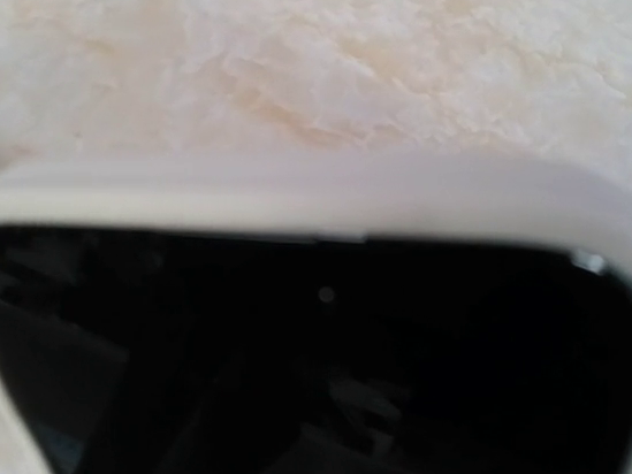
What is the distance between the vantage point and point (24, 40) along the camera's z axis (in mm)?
266

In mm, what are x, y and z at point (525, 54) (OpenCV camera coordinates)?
(106, -92, 279)

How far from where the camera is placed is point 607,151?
0.263 metres

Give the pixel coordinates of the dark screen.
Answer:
(314,359)

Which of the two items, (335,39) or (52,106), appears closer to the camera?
(52,106)

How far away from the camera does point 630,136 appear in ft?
0.877

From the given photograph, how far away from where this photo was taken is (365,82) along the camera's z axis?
0.267m

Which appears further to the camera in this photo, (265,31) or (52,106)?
(265,31)

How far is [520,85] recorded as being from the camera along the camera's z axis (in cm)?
27.3

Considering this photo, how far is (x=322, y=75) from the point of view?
267 millimetres

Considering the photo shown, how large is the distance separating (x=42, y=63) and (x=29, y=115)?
2.9 centimetres

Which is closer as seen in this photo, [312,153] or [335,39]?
[312,153]

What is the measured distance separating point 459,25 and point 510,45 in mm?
28

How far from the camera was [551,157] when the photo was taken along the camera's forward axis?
0.260 m

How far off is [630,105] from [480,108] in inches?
3.29

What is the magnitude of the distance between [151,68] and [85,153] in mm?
52

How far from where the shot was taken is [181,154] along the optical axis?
0.819 ft

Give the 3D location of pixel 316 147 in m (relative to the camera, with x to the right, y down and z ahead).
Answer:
(0.000, -0.039, 0.254)
